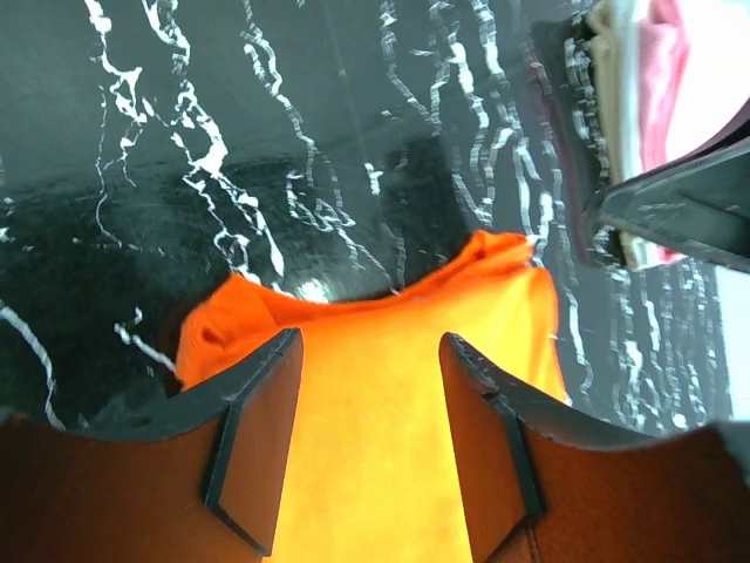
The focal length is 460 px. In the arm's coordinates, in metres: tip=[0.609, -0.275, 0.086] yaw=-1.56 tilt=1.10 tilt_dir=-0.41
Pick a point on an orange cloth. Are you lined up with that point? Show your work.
Orange cloth: pixel (370, 493)
Where the gripper would land, going straight down: (313, 341)
Error right in the image ≈ 0.031 m
Error up in the image ≈ -0.064 m
Image right, in the arm's axes = (cos(yaw), sin(yaw)) = (cos(-1.56), sin(-1.56)) = (0.011, -1.000)
Image up, in the arm's axes = (-sin(yaw), cos(yaw)) = (1.000, 0.011)
Move = error right * image right + error up * image up = 0.031 * (0.011, -1.000) + (-0.064) * (1.000, 0.011) = (-0.064, -0.032) m
Target = tip + move = (0.609, -0.275) + (-0.064, -0.032) = (0.545, -0.307) m
Distance to move = sqrt((-0.064)^2 + (-0.032)^2) = 0.072 m
Lined up (within 0.02 m)? 0.072 >= 0.02, so no
